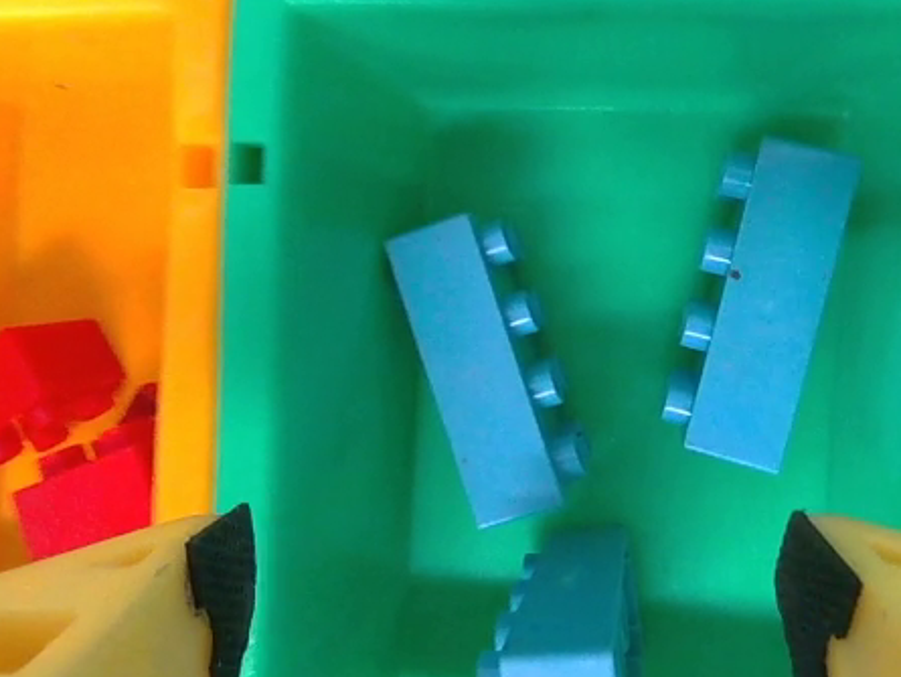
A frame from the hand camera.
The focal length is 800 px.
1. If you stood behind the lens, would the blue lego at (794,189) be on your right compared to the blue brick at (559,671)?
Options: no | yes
yes
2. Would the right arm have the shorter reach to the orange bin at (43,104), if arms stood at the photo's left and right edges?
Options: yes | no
no
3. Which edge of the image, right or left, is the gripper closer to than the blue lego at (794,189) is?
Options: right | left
left
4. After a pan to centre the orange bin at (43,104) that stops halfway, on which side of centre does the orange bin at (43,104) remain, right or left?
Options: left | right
left
